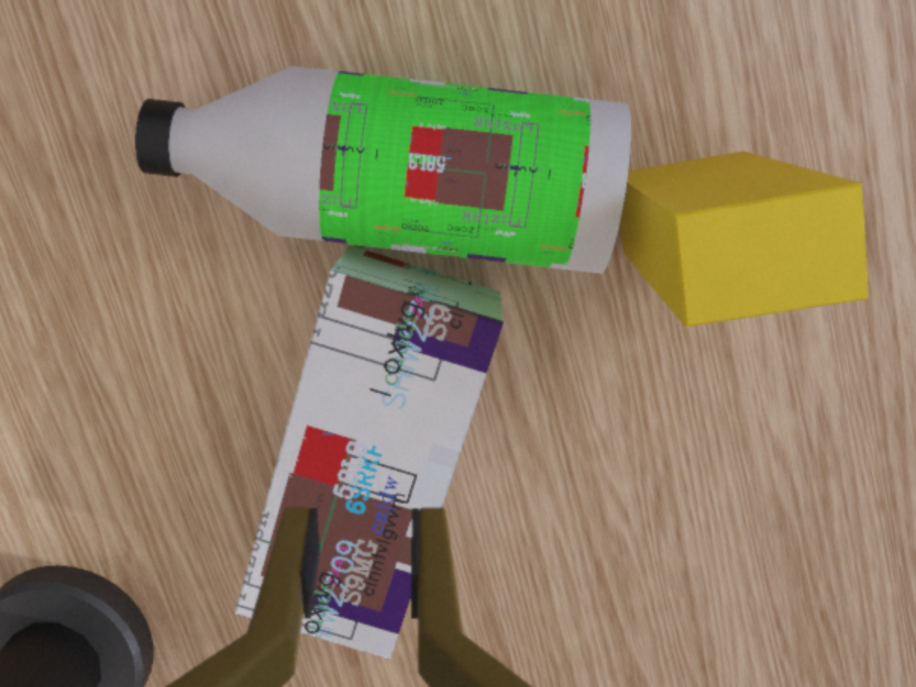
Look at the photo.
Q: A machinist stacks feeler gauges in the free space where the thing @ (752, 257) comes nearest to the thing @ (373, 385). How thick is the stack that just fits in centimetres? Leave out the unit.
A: 5.7
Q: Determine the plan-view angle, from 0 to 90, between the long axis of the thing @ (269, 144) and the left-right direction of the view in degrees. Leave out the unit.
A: 7
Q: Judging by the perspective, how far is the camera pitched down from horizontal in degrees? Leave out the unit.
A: 75
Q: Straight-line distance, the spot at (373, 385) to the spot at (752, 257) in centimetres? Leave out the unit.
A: 15.9
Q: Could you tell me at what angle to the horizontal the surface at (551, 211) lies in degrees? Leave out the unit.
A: 13
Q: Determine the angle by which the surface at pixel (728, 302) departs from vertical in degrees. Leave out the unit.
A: 90
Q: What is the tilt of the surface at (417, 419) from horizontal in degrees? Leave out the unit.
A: 0
